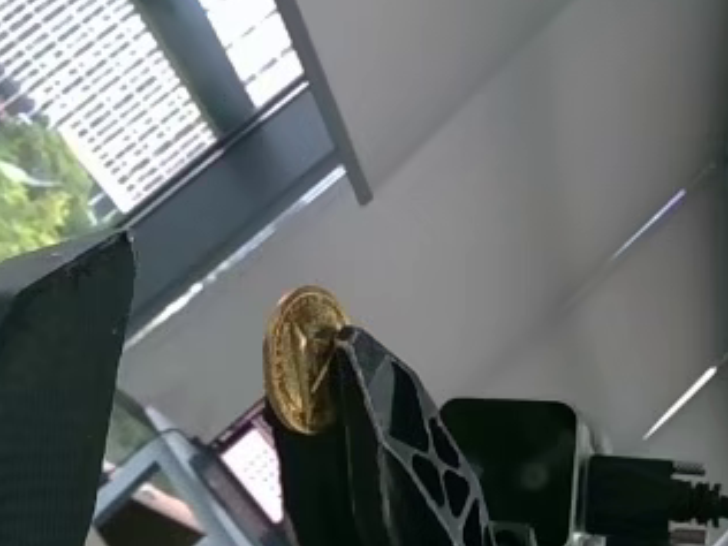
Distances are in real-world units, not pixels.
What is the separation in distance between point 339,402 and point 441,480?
0.94 inches

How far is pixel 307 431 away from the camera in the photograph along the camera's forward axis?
0.134 metres

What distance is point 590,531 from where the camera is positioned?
0.220 m

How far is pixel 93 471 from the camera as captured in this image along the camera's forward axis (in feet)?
0.298

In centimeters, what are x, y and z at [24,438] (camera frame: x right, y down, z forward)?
(-2.7, 1.3, 7.2)

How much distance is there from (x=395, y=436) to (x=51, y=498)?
6.9cm

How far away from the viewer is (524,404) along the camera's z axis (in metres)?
0.227

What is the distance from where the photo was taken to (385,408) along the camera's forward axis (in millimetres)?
136

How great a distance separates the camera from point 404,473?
0.137 m

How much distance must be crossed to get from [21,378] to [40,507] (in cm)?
1.2

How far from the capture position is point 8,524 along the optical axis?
7.0 cm

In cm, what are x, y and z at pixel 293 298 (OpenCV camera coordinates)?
(-1.1, 0.4, 14.3)

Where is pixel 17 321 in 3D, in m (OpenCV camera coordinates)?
(-0.028, 0.004, 0.073)

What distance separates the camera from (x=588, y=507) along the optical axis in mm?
219

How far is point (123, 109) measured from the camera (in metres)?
1.649
